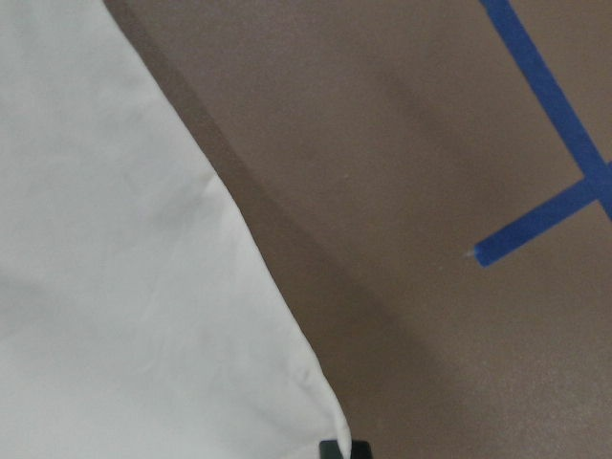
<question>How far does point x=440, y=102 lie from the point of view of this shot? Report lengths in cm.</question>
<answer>18.0 cm</answer>
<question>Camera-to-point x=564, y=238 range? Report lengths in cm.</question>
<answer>18.0 cm</answer>
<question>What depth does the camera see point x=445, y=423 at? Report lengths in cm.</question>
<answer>18.1 cm</answer>
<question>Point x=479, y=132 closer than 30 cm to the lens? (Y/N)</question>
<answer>Y</answer>
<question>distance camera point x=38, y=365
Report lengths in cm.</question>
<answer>18.0 cm</answer>
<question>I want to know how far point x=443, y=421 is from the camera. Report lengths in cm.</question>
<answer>18.1 cm</answer>
